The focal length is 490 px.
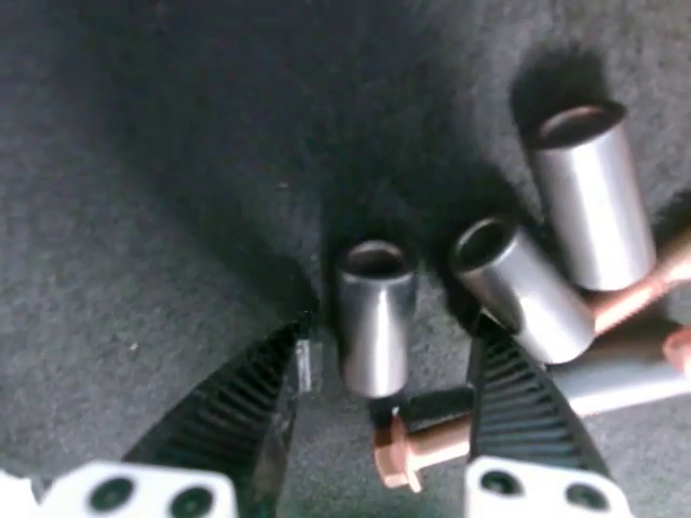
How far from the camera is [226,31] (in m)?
0.099

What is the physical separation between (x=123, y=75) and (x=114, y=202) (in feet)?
0.099

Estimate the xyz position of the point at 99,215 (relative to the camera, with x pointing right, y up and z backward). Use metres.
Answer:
(-0.059, 0.009, -0.119)

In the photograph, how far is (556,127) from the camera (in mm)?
101

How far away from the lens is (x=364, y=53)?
100mm

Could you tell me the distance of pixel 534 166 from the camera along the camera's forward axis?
0.341 ft

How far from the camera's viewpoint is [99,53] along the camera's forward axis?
0.334 feet

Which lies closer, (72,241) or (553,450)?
(553,450)

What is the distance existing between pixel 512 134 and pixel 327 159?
0.136 feet

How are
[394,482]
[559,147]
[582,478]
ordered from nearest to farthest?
[582,478]
[559,147]
[394,482]

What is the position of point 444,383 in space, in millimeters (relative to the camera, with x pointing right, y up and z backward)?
(31, -39, -147)

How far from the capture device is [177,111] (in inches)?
4.22

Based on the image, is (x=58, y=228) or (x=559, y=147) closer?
(x=559, y=147)

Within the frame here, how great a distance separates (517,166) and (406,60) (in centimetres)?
3.6

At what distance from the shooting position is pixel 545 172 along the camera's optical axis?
0.334 ft

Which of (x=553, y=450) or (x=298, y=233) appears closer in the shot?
(x=553, y=450)

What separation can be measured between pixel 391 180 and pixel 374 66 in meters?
0.026

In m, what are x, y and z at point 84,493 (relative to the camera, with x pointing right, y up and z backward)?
(-0.037, -0.035, -0.071)

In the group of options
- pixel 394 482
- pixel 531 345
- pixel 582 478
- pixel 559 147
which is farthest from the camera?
pixel 394 482

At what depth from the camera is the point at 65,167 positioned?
0.114m

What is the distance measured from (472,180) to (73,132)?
91mm

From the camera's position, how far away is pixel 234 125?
0.108m

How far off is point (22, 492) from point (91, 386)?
6.2 centimetres
